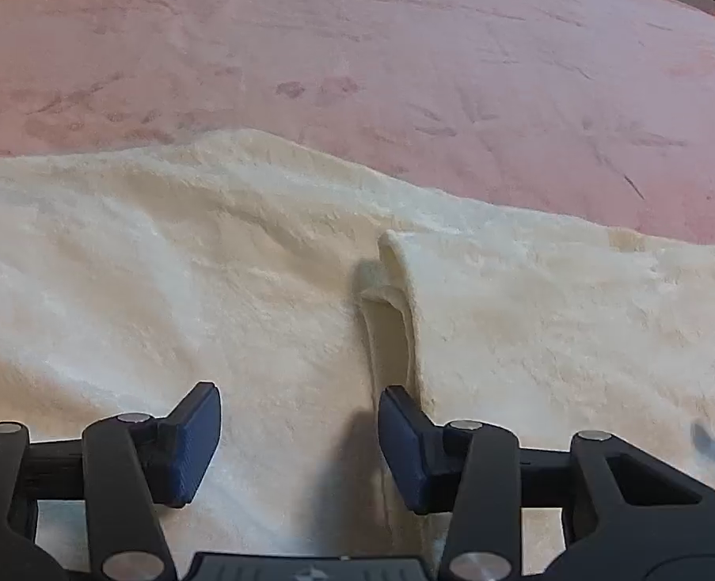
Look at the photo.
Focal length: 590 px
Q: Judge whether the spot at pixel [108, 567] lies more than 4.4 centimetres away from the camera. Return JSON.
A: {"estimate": true}
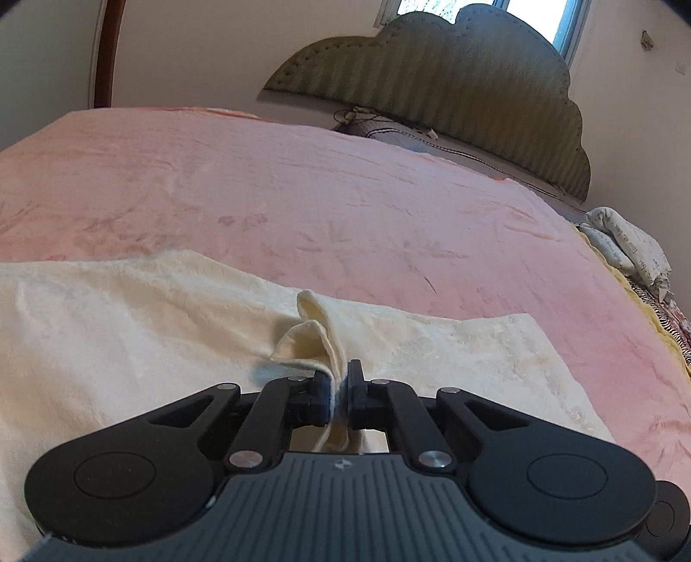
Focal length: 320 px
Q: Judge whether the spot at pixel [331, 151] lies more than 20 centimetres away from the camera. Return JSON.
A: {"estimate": true}
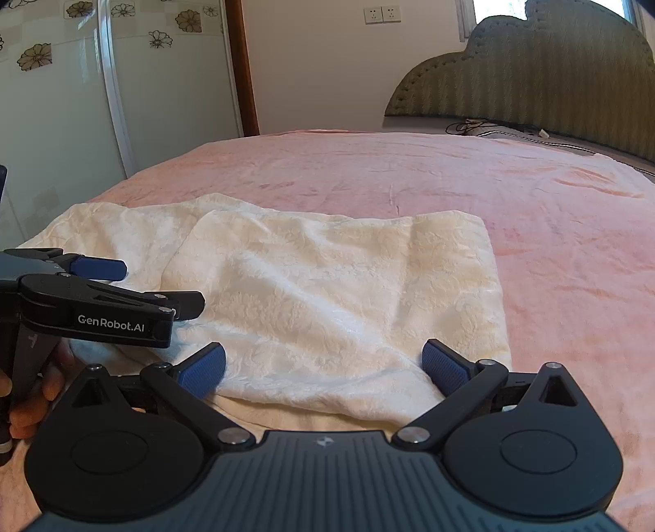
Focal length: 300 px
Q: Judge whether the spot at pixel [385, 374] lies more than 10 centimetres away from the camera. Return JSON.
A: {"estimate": true}
